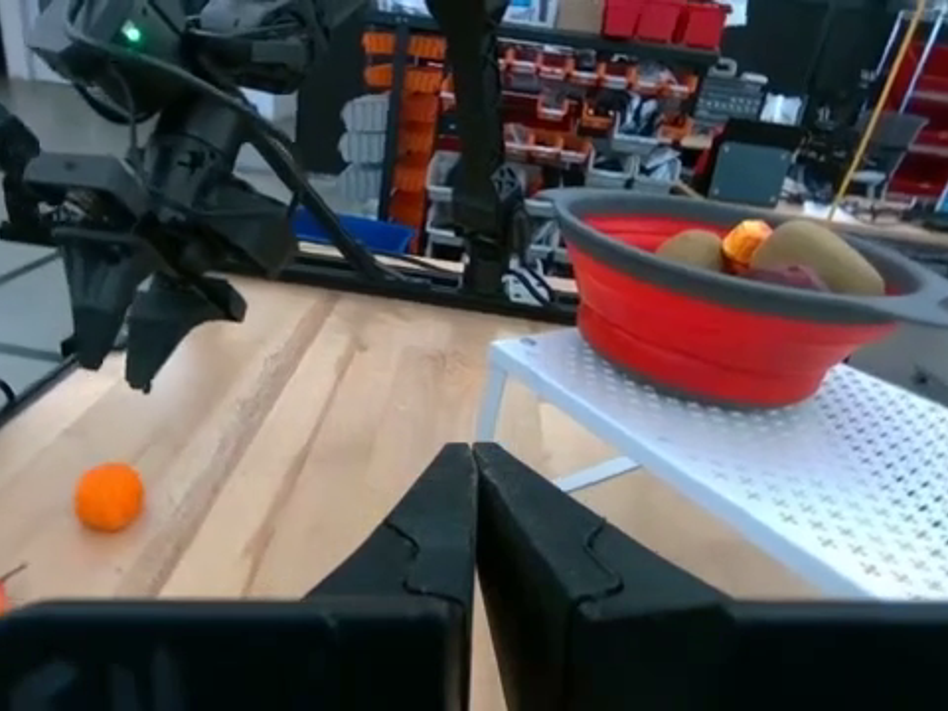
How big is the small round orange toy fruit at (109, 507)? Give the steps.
Physical span ≈ 4.2 cm
Endpoints: (109, 465), (109, 532)
Apparent span = 532 - 465 = 67 px
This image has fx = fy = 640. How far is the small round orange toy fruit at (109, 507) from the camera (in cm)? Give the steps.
Distance from the camera = focal length * physical span / apparent span = 640 * 4.2 / 67 = 40.1 cm
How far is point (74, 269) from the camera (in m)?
0.357
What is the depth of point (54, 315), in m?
2.457
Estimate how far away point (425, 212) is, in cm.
249.5
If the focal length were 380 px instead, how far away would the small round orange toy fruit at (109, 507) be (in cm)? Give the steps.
Distance from the camera = focal length * physical span / apparent span = 380 * 4.2 / 67 = 23.8 cm
